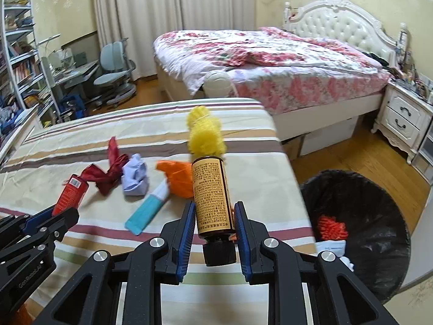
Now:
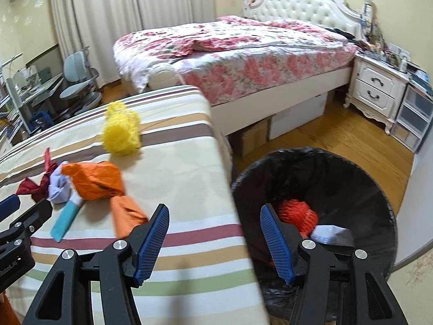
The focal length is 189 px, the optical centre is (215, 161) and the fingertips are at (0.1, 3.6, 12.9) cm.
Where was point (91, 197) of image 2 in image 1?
[188, 195]
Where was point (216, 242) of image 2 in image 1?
[297, 240]
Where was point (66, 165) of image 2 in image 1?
[166, 161]
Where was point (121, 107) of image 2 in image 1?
[207, 113]
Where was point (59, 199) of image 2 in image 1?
[137, 191]
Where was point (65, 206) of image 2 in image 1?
[145, 200]
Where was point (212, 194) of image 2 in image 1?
[292, 203]
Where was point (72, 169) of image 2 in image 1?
[172, 166]
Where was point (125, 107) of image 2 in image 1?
[209, 113]
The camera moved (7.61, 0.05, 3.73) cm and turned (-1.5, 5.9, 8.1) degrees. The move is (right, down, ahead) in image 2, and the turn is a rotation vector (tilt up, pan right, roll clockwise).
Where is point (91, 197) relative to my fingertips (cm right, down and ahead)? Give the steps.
Same point in image 1: (188, 195)
Lens distortion: too large to triangulate
Estimated depth ≈ 14.9 cm
Right of the camera ≈ -11.8 cm
Down from the camera ≈ 3.4 cm
From the fingertips = (right, down, depth) − fingertips = (-11.8, 3.4, 14.9) − (0.1, 3.6, 12.9) = (-11.9, -0.2, 2.0) cm
Between the fingers? no
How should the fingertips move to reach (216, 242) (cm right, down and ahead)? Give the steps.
Same point in image 1: (297, 240)
Lens distortion: too large to triangulate
Estimated depth ≈ 14.0 cm
Right of the camera ≈ 0.1 cm
Down from the camera ≈ 6.5 cm
From the fingertips = (right, down, depth) − fingertips = (0.1, 6.5, 14.0) − (0.1, 3.6, 12.9) = (0.0, 2.9, 1.1) cm
Between the fingers? no
